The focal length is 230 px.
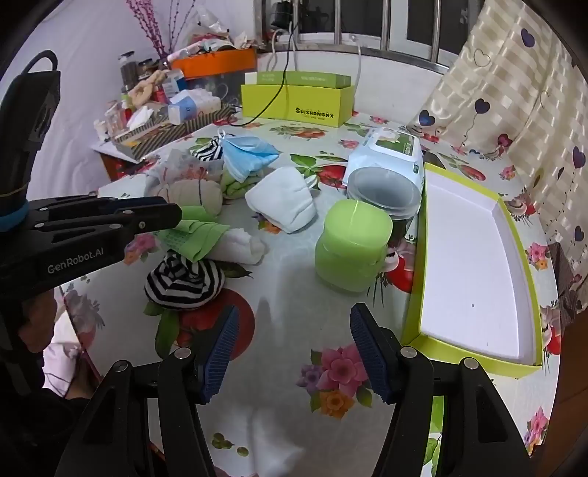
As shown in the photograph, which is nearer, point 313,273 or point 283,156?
point 313,273

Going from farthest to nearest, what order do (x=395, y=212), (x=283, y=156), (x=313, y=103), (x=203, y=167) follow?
(x=313, y=103) > (x=283, y=156) > (x=203, y=167) > (x=395, y=212)

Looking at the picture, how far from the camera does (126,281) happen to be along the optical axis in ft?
0.613

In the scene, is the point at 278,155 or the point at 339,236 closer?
the point at 339,236

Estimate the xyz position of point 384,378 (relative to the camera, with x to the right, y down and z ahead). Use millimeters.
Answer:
(32, 45, 65)

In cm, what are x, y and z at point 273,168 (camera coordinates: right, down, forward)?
(-2.9, -12.1, 32.1)

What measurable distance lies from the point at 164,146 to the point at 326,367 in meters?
0.539

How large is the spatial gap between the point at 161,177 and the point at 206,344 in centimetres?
25.5

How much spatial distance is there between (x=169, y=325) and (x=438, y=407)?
22.4cm

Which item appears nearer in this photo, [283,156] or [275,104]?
[283,156]

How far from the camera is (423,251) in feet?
0.575

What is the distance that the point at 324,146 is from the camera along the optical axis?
1.240 feet

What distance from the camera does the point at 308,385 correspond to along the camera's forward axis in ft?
0.439

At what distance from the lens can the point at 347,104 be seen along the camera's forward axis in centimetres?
46.9

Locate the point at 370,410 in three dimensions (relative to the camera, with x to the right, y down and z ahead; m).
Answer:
(0.053, 0.110, 0.119)

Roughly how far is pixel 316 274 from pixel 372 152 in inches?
6.27

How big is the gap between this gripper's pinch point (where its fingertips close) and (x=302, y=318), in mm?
43

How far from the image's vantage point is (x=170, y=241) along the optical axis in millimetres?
168

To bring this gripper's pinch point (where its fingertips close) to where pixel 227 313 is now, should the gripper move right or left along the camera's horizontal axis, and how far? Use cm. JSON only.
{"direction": "left", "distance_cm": 3.2}

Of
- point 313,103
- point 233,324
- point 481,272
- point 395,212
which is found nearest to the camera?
point 233,324

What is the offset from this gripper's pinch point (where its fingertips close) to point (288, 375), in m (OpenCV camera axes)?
(-0.005, 0.051, 0.010)

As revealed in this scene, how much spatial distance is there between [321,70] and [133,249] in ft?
2.218

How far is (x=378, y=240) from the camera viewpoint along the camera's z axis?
0.141 metres

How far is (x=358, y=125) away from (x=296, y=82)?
0.615 ft

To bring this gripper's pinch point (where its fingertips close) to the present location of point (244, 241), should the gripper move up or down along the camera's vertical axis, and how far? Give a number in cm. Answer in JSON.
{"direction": "up", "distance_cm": 4.2}

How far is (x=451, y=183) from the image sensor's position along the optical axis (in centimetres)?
28.0

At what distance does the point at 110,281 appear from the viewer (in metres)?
0.185
